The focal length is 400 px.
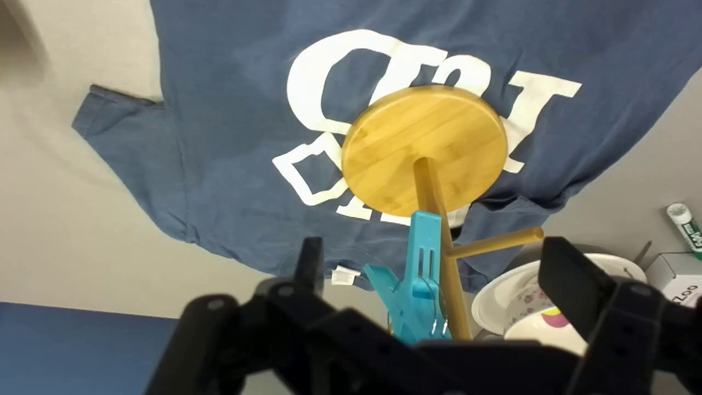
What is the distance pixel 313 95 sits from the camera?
0.356 metres

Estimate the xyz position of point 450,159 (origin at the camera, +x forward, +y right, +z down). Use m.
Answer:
(0.395, 0.096, -0.038)

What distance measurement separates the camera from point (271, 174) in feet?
1.402

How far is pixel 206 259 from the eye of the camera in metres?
0.547

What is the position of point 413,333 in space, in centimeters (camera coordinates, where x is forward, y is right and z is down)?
(25.1, 3.8, 8.4)

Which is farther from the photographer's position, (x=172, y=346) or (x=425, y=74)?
(x=425, y=74)

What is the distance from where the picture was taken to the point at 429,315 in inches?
10.19

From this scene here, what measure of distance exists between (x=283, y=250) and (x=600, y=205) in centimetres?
37.8

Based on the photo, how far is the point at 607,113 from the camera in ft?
1.193

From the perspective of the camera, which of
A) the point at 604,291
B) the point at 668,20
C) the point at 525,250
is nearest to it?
the point at 604,291

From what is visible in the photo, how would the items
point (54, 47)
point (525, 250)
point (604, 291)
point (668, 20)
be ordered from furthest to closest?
point (525, 250)
point (54, 47)
point (668, 20)
point (604, 291)

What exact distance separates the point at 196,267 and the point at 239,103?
291 mm

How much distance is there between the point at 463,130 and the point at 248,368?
30.8 cm

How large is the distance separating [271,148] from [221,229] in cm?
14.9

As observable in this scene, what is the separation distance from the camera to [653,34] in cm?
31.0

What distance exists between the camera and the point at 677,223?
1.481ft

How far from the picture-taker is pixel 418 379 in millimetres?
74

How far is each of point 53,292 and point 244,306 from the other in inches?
25.97

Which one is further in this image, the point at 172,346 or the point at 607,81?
the point at 607,81

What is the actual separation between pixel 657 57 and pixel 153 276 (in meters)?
0.629

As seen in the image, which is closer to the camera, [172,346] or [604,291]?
[172,346]

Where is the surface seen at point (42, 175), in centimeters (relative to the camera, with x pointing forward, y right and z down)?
(43.3, -33.3, -2.5)

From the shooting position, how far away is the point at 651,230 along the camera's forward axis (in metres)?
0.483
